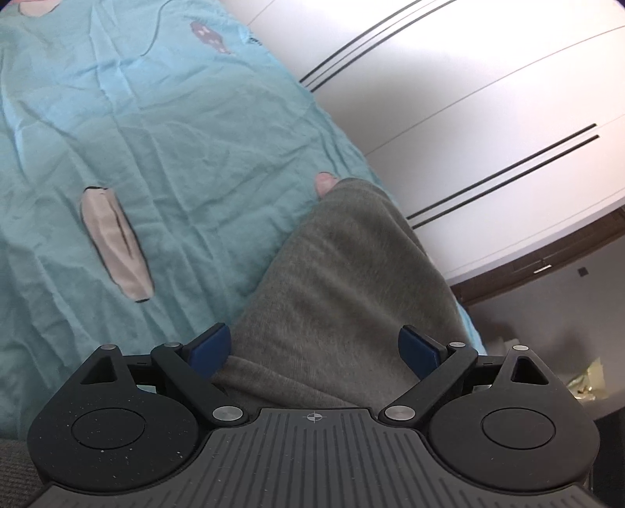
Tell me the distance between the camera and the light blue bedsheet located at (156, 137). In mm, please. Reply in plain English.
Close to 201 mm.
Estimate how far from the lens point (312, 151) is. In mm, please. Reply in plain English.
It's 367 mm away.
